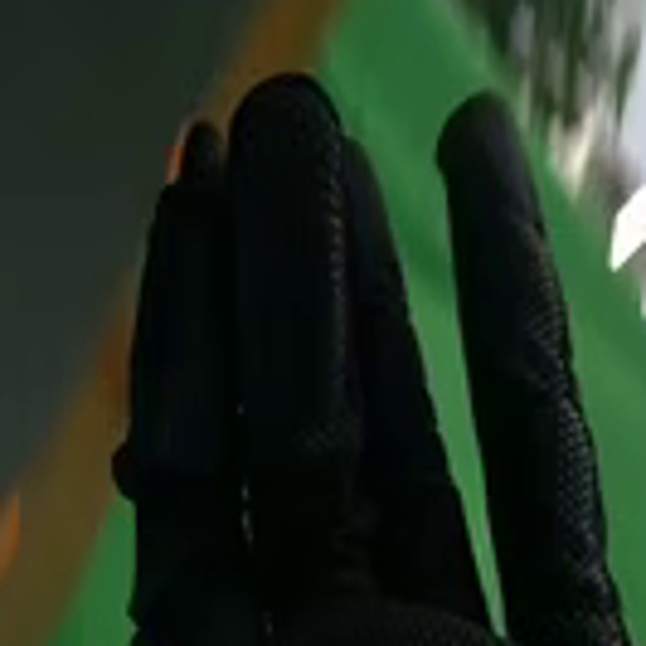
pixel (51, 337) depth from viewpoint: 30.9 centimetres.
pixel (60, 493)/pixel (46, 191) farther from lens: Pixel (60, 493).
pixel (109, 274) depth: 33.1 centimetres.
camera range to pixel (94, 216): 30.1 centimetres.
